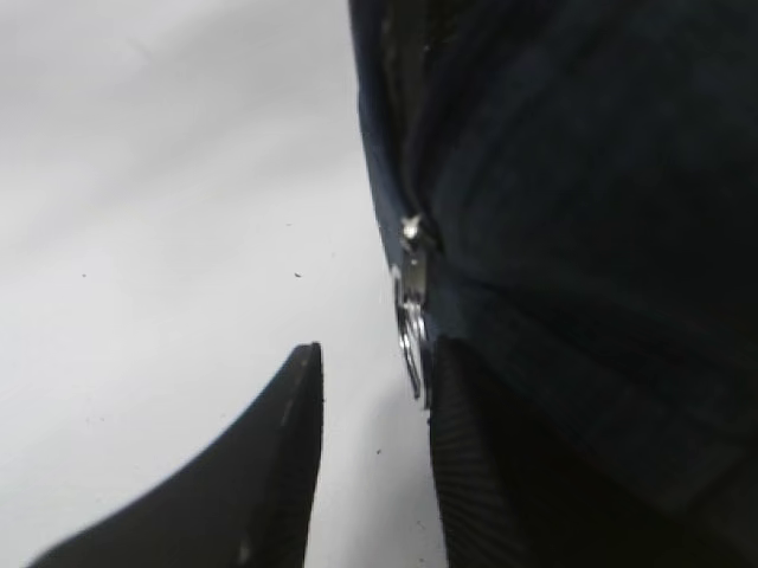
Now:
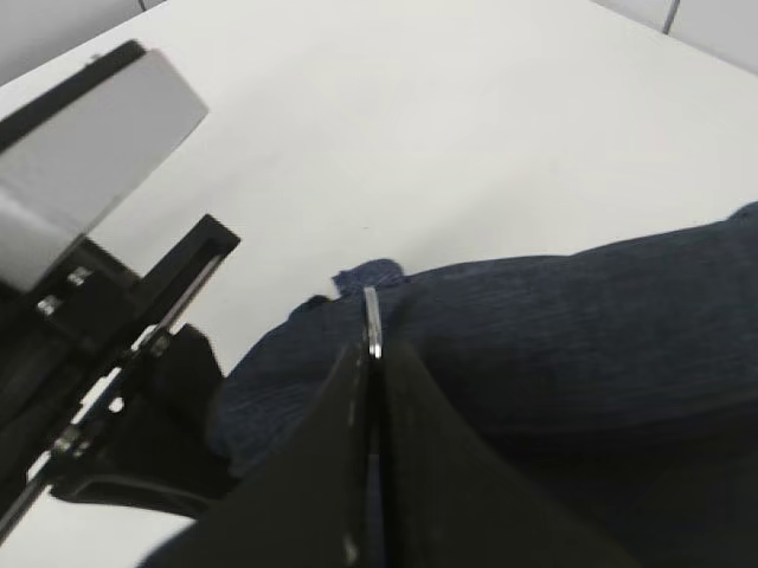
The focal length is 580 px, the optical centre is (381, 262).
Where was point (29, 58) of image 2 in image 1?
out of view
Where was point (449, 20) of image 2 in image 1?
out of view
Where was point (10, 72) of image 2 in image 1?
out of view
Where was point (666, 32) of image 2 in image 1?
out of view
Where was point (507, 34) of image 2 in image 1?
out of view
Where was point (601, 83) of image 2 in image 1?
out of view
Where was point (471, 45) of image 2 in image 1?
out of view
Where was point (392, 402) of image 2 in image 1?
on the gripper
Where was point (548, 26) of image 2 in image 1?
out of view
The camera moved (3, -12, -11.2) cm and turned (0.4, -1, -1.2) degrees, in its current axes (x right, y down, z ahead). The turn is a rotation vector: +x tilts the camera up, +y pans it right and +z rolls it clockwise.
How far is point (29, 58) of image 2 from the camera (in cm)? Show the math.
In image 1: out of view, so can't triangulate
Estimated depth ≈ 59.7 cm
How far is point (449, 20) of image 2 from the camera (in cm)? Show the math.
In image 1: out of view, so can't triangulate
Estimated depth ≈ 58.1 cm
